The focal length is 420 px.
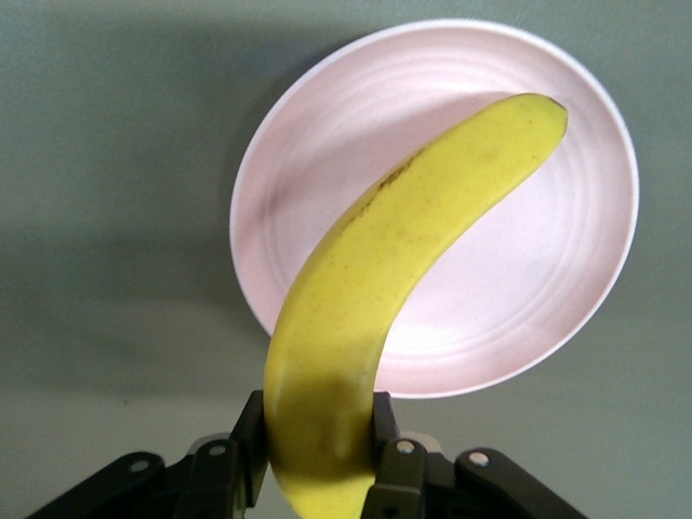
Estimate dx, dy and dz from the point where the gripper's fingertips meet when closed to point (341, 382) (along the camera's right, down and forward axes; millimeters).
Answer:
(9, -23, -37)

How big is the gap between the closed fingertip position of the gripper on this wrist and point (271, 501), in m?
0.222

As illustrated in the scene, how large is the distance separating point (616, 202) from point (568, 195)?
2.1 cm

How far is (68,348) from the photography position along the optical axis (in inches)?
10.58

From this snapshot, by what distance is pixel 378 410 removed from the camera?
0.466 feet

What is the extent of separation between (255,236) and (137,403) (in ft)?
0.548

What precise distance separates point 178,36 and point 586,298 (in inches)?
9.39

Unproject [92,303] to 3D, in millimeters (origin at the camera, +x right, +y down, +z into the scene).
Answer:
(-156, 26, 253)

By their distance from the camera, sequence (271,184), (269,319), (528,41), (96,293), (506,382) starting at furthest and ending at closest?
(506,382), (96,293), (269,319), (271,184), (528,41)

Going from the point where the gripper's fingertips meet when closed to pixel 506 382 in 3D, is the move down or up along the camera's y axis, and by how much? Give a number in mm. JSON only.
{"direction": "down", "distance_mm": 21}

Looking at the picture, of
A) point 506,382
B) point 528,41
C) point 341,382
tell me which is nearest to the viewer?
point 341,382

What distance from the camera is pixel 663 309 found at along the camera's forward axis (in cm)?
25.3

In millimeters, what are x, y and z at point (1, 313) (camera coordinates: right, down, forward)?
(-215, 32, 257)

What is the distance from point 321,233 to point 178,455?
218 mm

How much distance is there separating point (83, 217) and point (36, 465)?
0.222 metres

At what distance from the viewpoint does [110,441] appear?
0.306 m

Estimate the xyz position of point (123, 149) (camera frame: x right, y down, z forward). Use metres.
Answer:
(-0.115, -0.057, 0.212)

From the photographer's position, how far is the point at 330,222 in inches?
8.55

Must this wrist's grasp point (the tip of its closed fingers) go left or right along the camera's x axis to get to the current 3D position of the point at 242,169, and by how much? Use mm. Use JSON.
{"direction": "left", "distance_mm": 39}

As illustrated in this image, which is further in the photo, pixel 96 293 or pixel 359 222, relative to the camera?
pixel 96 293

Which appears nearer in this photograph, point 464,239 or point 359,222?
point 359,222

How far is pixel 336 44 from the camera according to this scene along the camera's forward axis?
0.191m

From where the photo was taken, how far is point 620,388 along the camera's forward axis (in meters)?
0.281

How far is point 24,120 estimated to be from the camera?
206mm

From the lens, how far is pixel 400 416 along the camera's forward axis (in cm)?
29.3

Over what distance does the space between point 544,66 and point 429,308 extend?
0.133 meters
